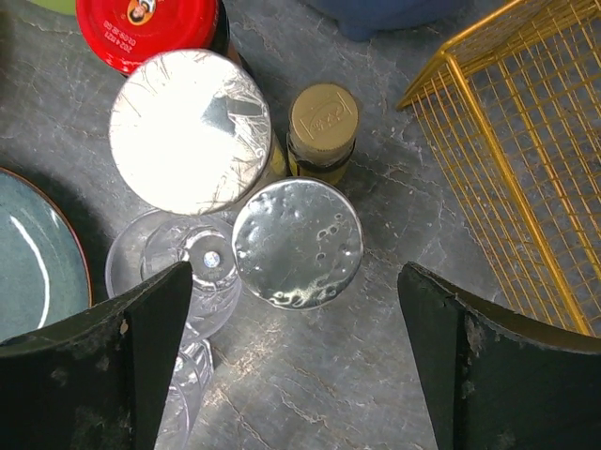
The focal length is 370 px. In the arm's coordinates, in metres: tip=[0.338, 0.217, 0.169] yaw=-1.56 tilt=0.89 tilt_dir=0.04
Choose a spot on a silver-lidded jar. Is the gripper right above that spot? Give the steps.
Silver-lidded jar: pixel (297, 243)
Spot straight below the gripper: (293, 269)
Error right in the picture ~ 0.002 m
Error up in the picture ~ 0.011 m
Picture right, in the arm's axes = (cos(yaw), sin(yaw)) = (cos(-1.56), sin(-1.56)) = (0.011, -1.000)
Picture up, in the arm's axes = (-sin(yaw), cos(yaw)) = (1.000, 0.011)
Move = error right * picture right + error up * picture up = 0.002 * (0.011, -1.000) + 0.011 * (1.000, 0.011) = (0.011, -0.002) m
Goal = tip + move = (0.338, 0.217) + (0.011, -0.002) = (0.349, 0.215) m
Length of the move = sqrt(0.011**2 + (-0.002)**2) = 0.011 m
Lined up (within 0.02 m)? 0.011 < 0.02, so yes
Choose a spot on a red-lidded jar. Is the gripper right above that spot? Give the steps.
Red-lidded jar: pixel (126, 32)
Spot straight below the gripper: (293, 269)
Error right in the picture ~ -0.077 m
Error up in the picture ~ 0.108 m
Picture right, in the arm's axes = (cos(yaw), sin(yaw)) = (cos(-1.56), sin(-1.56)) = (0.011, -1.000)
Picture up, in the arm's axes = (-sin(yaw), cos(yaw)) = (1.000, 0.011)
Move = error right * picture right + error up * picture up = -0.077 * (0.011, -1.000) + 0.108 * (1.000, 0.011) = (0.107, 0.078) m
Goal = tip + move = (0.338, 0.217) + (0.107, 0.078) = (0.445, 0.295) m
Length of the move = sqrt(0.107**2 + 0.078**2) = 0.132 m
Lined up (within 0.02 m)? 0.132 >= 0.02, so no
